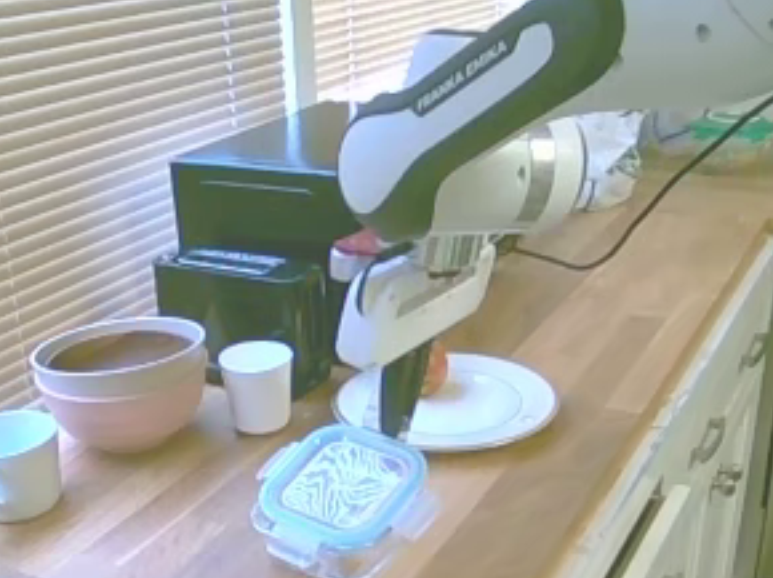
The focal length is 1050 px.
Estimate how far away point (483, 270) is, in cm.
93.6
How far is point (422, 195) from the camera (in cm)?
67.3
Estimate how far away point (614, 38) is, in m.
0.539
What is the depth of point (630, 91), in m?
0.556
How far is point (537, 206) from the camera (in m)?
0.725
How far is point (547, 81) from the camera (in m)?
0.564
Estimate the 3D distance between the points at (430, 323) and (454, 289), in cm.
4.2
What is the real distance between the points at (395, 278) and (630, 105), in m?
0.276
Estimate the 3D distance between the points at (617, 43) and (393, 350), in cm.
35.0
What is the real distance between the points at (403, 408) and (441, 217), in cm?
26.2
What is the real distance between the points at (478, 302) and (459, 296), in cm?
4.4
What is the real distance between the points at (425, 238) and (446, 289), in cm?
17.8
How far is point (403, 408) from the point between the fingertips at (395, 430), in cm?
3.6
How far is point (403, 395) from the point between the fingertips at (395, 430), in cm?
4.9
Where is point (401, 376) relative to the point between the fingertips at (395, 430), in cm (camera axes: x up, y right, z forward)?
4.7, 0.1, -4.8
